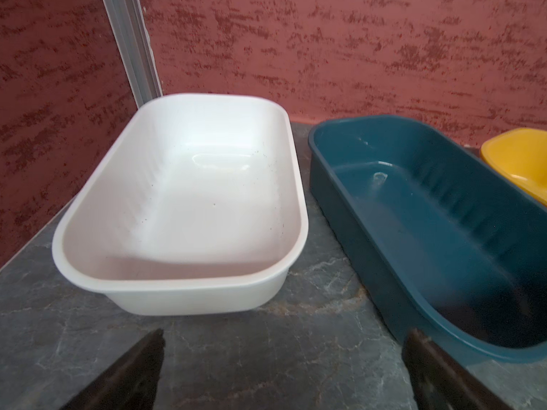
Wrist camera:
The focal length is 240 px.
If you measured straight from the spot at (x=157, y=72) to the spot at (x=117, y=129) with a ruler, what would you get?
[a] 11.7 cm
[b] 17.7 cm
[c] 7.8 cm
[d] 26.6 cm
a
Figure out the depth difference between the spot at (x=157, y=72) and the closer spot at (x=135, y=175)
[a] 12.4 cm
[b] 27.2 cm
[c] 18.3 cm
c
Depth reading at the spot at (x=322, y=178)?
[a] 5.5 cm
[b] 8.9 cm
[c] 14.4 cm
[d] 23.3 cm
d
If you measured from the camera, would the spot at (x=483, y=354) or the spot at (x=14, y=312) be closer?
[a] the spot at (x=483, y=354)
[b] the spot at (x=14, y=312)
a
